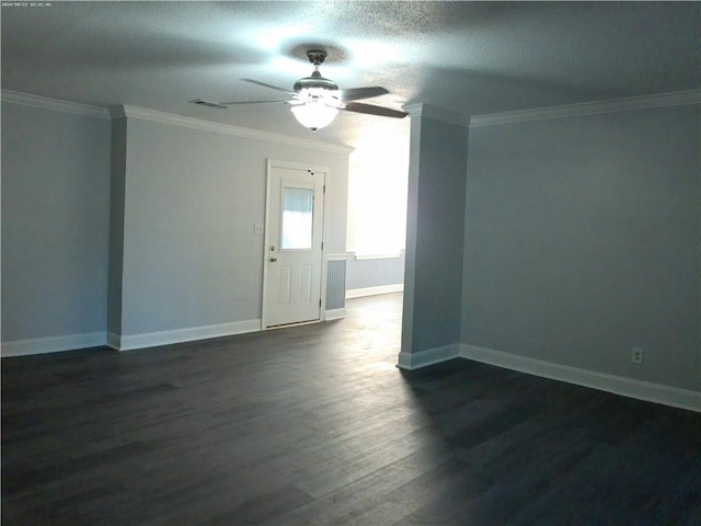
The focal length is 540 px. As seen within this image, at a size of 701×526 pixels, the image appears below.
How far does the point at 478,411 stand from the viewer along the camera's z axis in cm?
400

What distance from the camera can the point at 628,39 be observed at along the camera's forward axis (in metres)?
2.97

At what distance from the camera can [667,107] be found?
420 centimetres

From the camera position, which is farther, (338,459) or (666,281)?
(666,281)

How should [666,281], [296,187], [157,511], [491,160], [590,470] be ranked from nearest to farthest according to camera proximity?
[157,511] < [590,470] < [666,281] < [491,160] < [296,187]

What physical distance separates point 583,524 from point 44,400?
11.7ft

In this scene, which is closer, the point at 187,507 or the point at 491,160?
the point at 187,507

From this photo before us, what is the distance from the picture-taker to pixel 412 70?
12.2 feet

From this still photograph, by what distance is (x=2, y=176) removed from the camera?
15.8 ft

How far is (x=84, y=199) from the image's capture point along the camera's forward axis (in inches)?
209

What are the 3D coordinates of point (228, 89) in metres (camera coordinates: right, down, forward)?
(-1.00, -1.42, 4.39)

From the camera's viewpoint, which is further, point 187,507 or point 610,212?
point 610,212

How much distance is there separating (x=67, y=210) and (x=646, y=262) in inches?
206

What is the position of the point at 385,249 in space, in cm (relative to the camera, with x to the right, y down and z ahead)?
(67, -26, 1038)

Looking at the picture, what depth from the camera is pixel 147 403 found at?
3900 mm

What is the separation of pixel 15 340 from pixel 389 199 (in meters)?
7.02

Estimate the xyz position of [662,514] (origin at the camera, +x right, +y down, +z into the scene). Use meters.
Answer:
(1.53, 1.23, 2.64)

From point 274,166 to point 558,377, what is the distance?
393 cm

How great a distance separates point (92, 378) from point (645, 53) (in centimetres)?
462

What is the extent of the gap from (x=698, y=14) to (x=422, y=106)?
2.46m

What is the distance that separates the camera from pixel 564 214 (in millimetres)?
4836

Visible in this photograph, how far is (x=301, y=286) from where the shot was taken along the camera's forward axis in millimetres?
7047

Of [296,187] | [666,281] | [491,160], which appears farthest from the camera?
[296,187]
